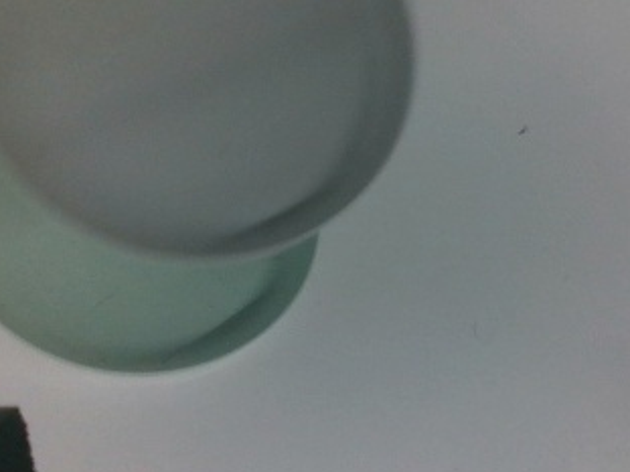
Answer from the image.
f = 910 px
Do you think the grey bowl at (183, 61) or the spot at pixel (351, 292) is closer to the camera? Use a full sentence. Comparing how far the grey bowl at (183, 61) and the spot at pixel (351, 292) are from the camera, the nearer is the grey bowl at (183, 61).
What distance is the mint bowl at (71, 304) from the camera at? Give it in inches. Round it. Use a full sentence. The scene depth at the mint bowl at (71, 304) is 18 in.
Would the spot at pixel (321, 86) be farther from the viewpoint than the spot at pixel (402, 369)? no
Could you estimate how far the spot at pixel (193, 296) is from the camera? Give it in inches. Round it. Use a full sentence. The camera sees the spot at pixel (193, 296) at a depth of 19 in.
Could you estimate how far the spot at pixel (552, 315) is from the camera? Give it in inches. Round it. Use a full sentence. The estimated depth of the spot at pixel (552, 315) from the camera is 21 in.
